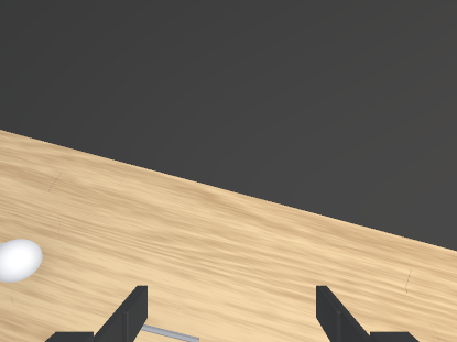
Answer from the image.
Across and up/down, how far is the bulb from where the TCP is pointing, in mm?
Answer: Left by 170 mm, up by 8 mm.
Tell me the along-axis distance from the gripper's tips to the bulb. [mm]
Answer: 46 mm.
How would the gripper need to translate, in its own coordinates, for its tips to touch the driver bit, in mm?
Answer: Left by 49 mm, down by 54 mm, forward by 55 mm.
